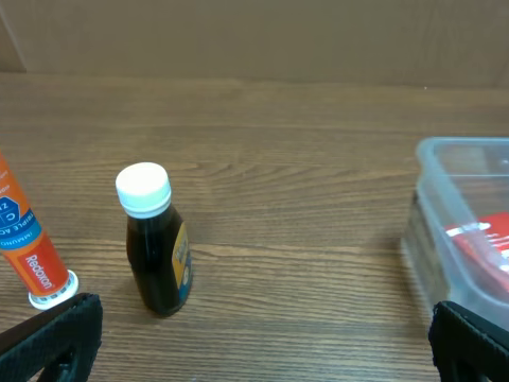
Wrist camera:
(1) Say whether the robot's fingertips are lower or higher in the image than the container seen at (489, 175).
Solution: lower
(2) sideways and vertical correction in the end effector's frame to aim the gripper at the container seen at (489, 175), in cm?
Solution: 18.5 centimeters to the right / 4.0 centimeters down
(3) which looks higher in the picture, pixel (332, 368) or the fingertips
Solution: the fingertips
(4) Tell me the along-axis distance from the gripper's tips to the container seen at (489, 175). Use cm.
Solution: 19.0 centimeters
